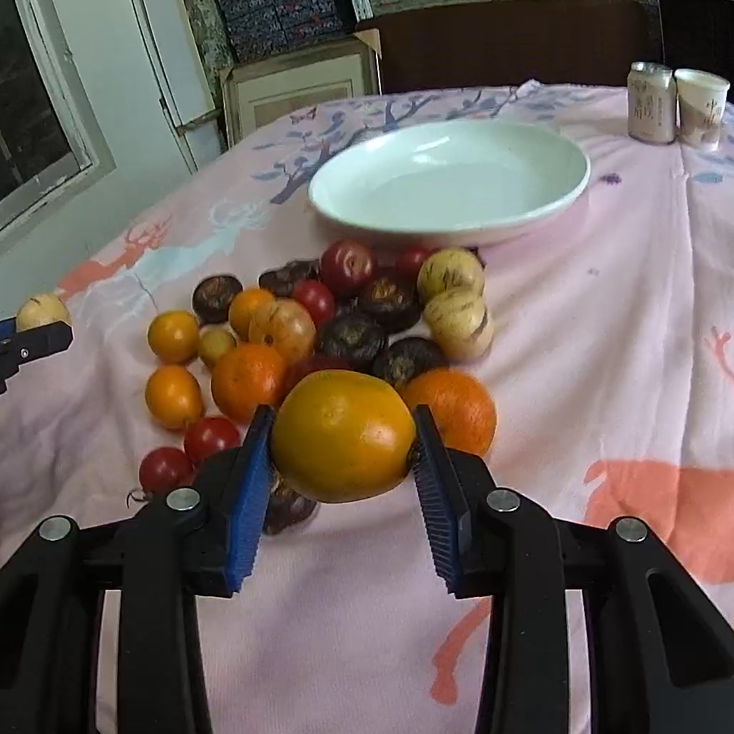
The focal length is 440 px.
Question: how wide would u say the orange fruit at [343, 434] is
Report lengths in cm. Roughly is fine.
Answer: I'd say 4 cm.

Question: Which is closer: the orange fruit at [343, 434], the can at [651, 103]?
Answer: the orange fruit

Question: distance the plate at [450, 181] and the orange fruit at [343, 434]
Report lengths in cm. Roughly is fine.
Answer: 36 cm or so.

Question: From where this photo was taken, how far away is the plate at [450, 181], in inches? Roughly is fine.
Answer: Roughly 16 in.

